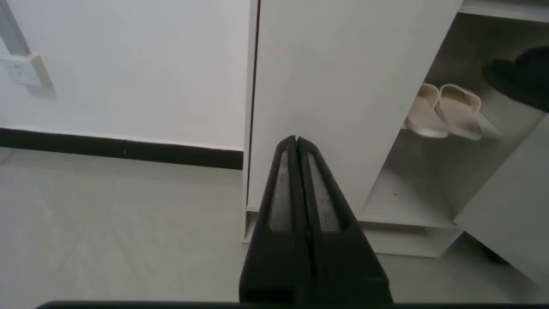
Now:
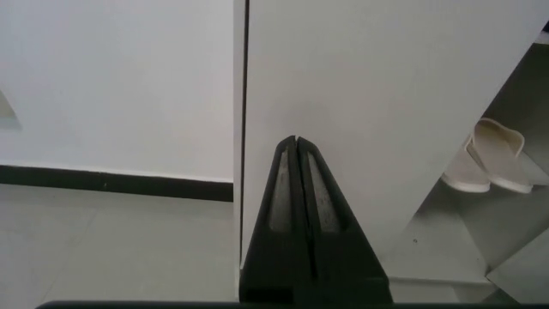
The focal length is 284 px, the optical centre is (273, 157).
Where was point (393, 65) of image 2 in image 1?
[367, 24]
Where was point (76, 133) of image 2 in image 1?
[104, 103]
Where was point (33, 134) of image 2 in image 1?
[65, 103]
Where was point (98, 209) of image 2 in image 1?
[120, 173]
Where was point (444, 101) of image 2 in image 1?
[405, 53]
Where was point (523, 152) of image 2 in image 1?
[480, 112]
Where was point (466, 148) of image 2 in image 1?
[433, 108]
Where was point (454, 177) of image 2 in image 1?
[419, 125]
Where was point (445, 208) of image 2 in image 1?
[422, 170]
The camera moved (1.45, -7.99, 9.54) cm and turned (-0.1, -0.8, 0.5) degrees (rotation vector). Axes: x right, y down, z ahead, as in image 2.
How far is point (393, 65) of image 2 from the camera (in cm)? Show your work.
Match in image 1: (367, 24)
Lens distortion: small
Corrected for the turn = (367, 24) rotated by (0.1, 0.8, -0.5) degrees = (370, 22)
Disparity in y = 22 - 65 = -43 px
Pixels from centre = 22 - 157 = -135 px
Depth = (focal length · move down - pixels from centre · move ahead) / disparity = (284 · (-7.99) - (-135) · 9.54) / (-43) = (-2269.16 - (-1287.9)) / (-43) = -981.26 / (-43) = 22.8 cm
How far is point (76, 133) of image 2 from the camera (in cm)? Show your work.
Match in image 1: (104, 103)
Lens distortion: small
Corrected for the turn = (104, 103) rotated by (0.1, 0.8, -0.5) degrees = (109, 104)
Disparity in x = 109 - 76 = 33 px
Pixels from centre = 109 - 273 = -164 px
Depth = (focal length · move right - pixels from centre · move ahead) / disparity = (284 · 1.45 - (-164) · 9.54) / 33 = (411.8 - (-1564.56)) / 33 = 1976.36 / 33 = 59.9 cm
